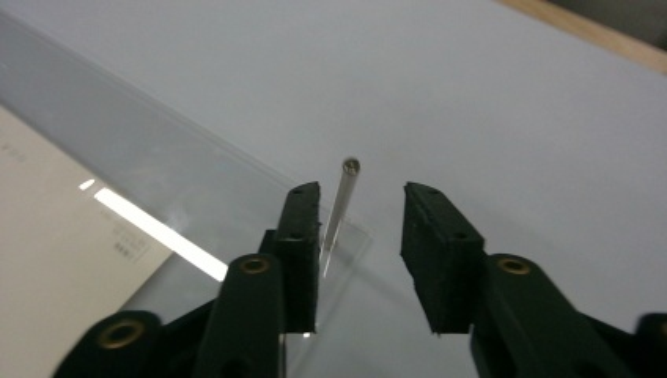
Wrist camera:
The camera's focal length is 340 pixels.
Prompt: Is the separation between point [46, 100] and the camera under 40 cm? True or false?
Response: true

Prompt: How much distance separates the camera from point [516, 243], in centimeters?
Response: Around 17.0 cm.

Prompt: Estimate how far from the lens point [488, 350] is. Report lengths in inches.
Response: About 2.7 in from the camera.

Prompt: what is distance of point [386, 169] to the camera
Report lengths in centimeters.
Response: Somewhere near 18.2 cm.

